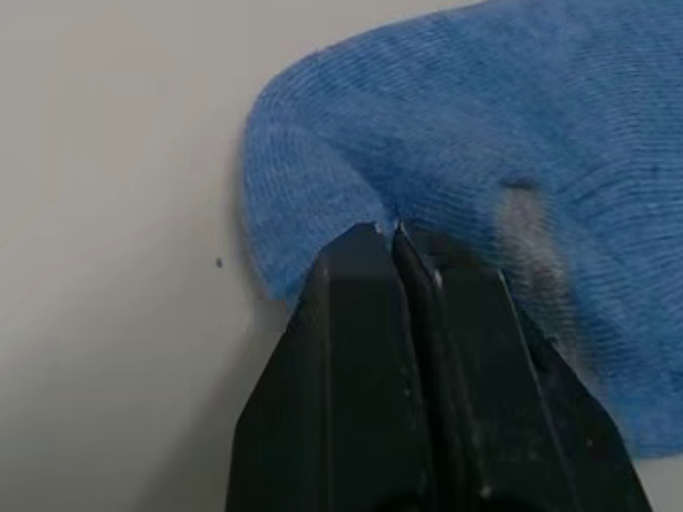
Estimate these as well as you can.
Operator: Does the gap between the lens and the spot at pixel (103,438) exceed 0.07 m? Reply YES or NO.
Robot: YES
Operator: is the camera less than 0.052 m away from the spot at pixel (679,390)
Reply YES or NO.
Robot: NO
Operator: camera to the spot at pixel (226,309) distance pls
Robot: The depth is 0.106 m.
Operator: Give the depth of the spot at pixel (299,261) relative to the camera.
Robot: I'd estimate 0.104 m.
